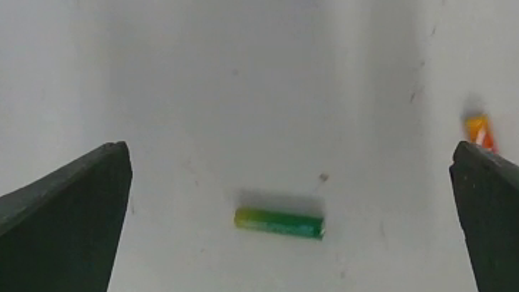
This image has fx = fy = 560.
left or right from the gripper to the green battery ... Left.
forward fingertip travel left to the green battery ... 4.5cm.
